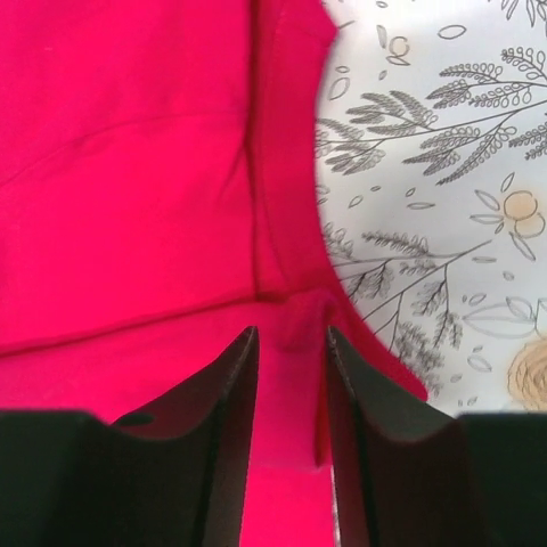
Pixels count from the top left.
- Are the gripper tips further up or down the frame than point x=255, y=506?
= up
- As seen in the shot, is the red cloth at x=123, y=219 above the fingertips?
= yes
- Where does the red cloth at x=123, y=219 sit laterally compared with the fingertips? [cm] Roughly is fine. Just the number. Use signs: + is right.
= -7
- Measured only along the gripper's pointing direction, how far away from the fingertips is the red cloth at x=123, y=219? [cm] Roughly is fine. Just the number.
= 6
